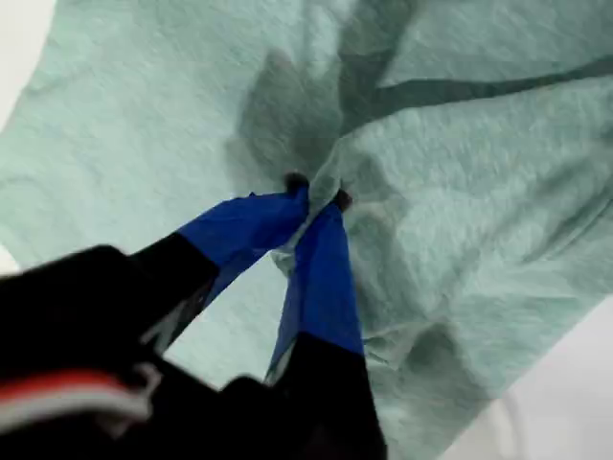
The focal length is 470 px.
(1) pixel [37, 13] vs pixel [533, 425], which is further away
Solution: pixel [37, 13]
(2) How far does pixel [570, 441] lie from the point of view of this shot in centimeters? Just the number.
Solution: 18.5
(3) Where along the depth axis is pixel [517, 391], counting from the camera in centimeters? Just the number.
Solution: 18.7
